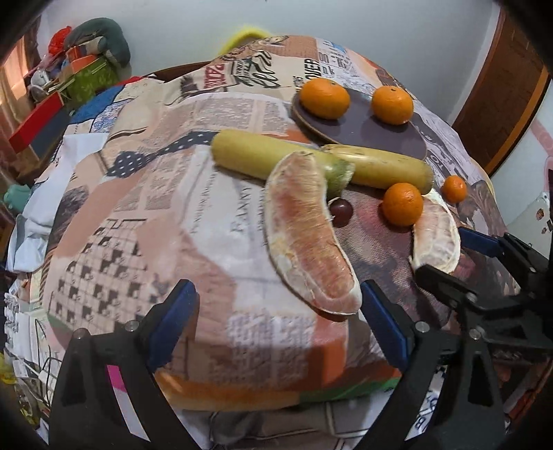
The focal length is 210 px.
Question: If the pomelo wedge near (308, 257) tows the whole orange mandarin near (402, 202) behind it, which way is the pair heading in the image, right or left? Return JSON.
Answer: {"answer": "left"}

Question: Between the pomelo wedge and the whole orange mandarin near (402, 202), which has the larger pixel column number, counting from the image's left edge: the whole orange mandarin near (402, 202) or the pomelo wedge? Return JSON.
Answer: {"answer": "the whole orange mandarin"}

